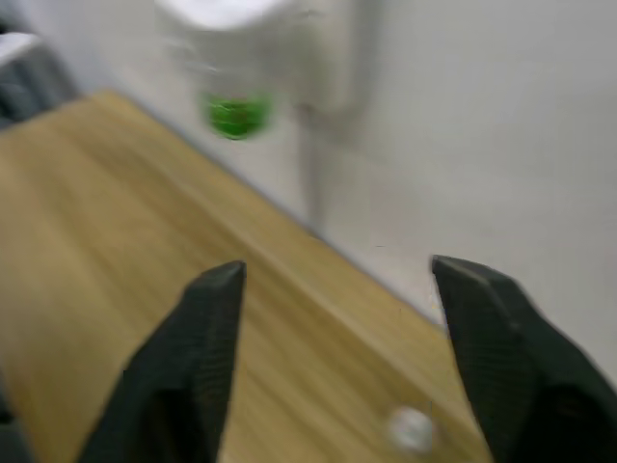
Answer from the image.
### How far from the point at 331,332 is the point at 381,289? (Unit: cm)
approximately 6.6 cm

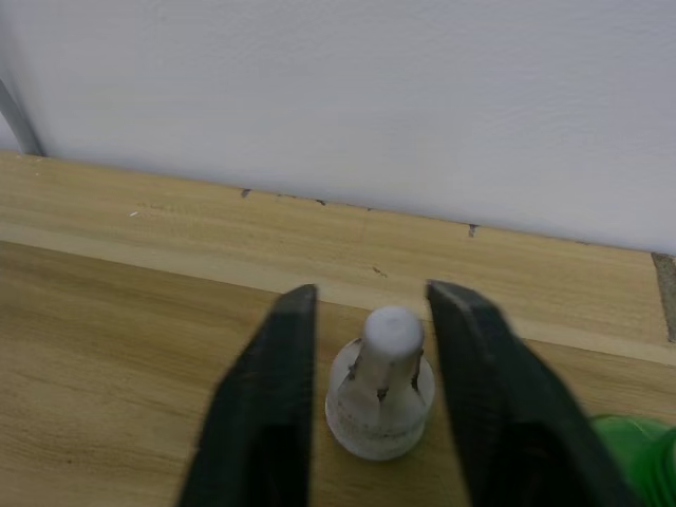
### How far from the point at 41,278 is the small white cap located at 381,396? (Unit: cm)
approximately 13.9 cm

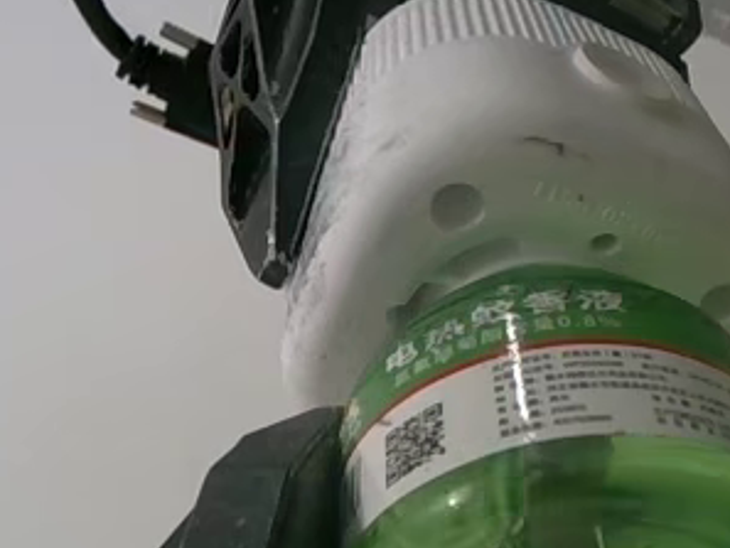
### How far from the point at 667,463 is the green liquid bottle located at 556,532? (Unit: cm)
approximately 1.0 cm

